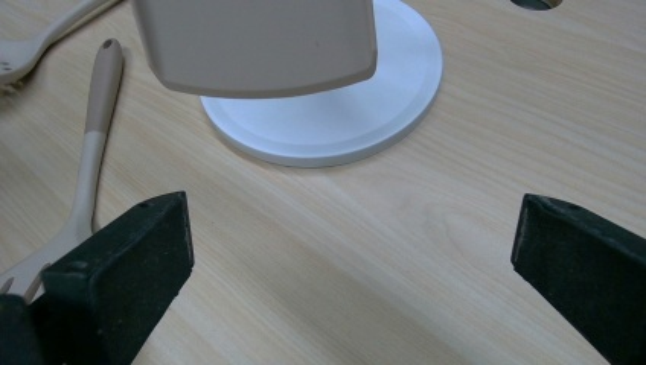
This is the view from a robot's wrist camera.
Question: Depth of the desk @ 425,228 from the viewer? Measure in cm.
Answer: 21.4

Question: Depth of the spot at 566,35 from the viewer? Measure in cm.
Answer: 28.9

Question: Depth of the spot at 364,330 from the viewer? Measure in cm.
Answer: 18.8

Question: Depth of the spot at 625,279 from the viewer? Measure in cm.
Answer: 6.3

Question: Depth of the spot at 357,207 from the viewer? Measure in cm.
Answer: 22.5

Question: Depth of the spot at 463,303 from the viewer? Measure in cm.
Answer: 19.1

